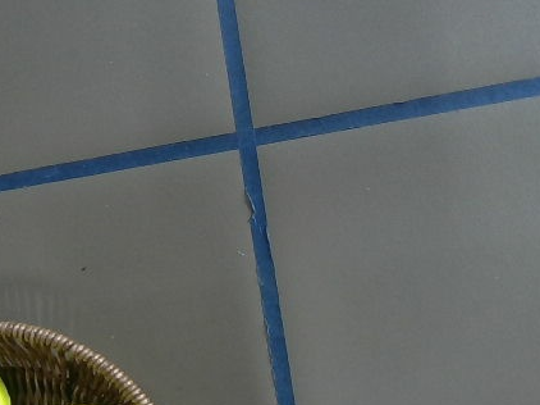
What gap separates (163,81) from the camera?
0.351 metres

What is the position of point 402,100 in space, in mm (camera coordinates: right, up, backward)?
(74, 57, -339)

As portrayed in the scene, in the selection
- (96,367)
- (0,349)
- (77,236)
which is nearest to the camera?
(96,367)

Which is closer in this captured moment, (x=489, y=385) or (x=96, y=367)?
(x=96, y=367)

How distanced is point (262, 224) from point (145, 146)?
3.31 inches

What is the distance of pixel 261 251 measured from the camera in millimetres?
343

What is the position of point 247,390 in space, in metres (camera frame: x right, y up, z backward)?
(-0.013, -0.110, -0.340)

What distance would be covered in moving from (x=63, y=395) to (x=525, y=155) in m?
0.296

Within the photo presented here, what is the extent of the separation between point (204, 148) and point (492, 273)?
17.7 cm

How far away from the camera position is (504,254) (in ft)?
1.089

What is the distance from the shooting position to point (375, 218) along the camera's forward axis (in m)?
0.338

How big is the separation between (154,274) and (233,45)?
0.466ft

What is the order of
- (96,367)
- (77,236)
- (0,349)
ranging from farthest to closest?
(77,236), (0,349), (96,367)

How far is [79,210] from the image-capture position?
35.2cm

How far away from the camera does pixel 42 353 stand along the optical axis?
0.320 metres

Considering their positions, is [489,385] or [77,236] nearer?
[489,385]

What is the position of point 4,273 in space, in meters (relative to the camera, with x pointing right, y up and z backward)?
(-0.164, -0.044, -0.355)

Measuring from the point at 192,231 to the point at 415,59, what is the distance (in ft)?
0.521

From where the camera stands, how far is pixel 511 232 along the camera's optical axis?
0.332 metres

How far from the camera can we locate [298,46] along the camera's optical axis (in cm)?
34.5

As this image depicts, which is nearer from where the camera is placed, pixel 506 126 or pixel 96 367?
pixel 96 367

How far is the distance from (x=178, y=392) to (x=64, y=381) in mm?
67

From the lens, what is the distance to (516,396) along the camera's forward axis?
32.9 centimetres
